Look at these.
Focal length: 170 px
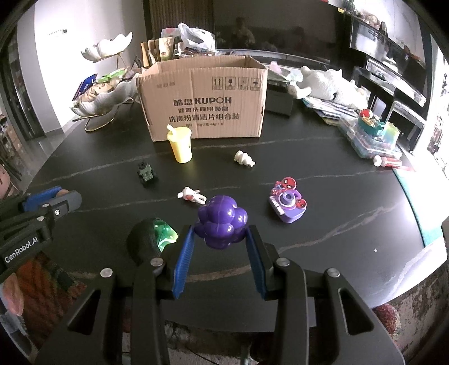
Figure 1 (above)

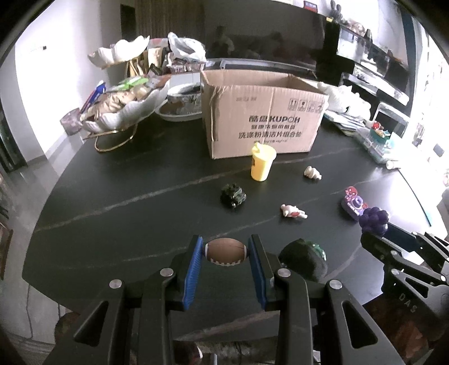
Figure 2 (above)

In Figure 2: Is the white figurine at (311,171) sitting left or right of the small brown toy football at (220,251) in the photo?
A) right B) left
A
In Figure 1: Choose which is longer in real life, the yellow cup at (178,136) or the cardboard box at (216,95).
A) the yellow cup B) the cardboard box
B
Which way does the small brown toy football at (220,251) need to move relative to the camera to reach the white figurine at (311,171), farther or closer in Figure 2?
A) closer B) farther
B
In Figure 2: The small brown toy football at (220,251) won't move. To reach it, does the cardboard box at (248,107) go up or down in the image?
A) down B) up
A
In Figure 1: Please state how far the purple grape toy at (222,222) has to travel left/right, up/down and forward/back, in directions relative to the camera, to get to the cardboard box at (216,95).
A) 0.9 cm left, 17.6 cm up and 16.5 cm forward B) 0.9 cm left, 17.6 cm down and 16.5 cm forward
A
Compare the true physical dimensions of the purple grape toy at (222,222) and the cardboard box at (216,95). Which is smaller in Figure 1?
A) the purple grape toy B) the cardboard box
A
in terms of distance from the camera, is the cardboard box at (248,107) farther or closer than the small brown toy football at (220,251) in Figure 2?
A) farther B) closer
A
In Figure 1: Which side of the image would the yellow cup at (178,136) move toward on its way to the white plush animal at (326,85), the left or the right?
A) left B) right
B
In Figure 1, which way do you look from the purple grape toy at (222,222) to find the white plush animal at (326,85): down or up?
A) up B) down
A
